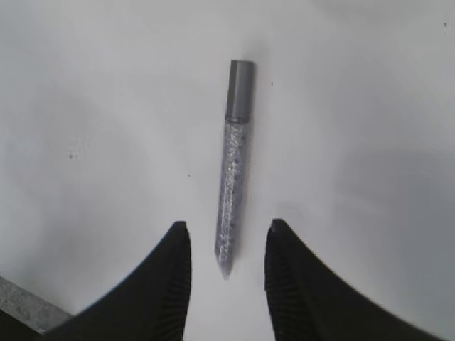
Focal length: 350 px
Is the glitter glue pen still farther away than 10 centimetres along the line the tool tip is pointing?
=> No
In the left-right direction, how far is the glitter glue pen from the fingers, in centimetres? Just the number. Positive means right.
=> 0.6
